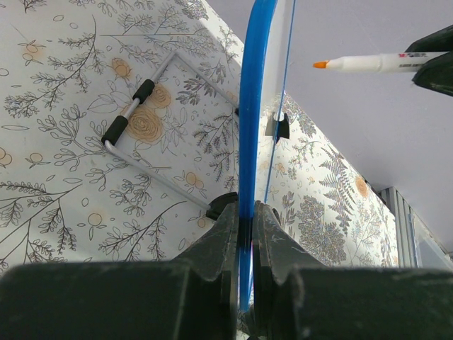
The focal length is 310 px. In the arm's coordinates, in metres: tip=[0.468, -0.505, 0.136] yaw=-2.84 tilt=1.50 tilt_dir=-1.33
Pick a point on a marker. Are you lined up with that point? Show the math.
Marker: pixel (391, 63)
Spot straight below the gripper: (142, 265)
Error right in the picture ≈ 0.028 m
Error up in the picture ≈ 0.066 m
Picture right, in the arm's axes = (cos(yaw), sin(yaw)) = (cos(-2.84), sin(-2.84)) = (-0.955, -0.297)
Picture up, in the arm's axes = (-sin(yaw), cos(yaw)) = (0.297, -0.955)
Move = error right × picture right + error up × picture up = 0.028 × (-0.955, -0.297) + 0.066 × (0.297, -0.955) = (-0.007, -0.071) m
New position = tip + move = (0.468, -0.505) + (-0.007, -0.071) = (0.461, -0.576) m
Distance to move = √((-0.007)² + (-0.071)²) = 0.071 m
Lined up (within 0.02 m)? 0.071 ≥ 0.02, so no
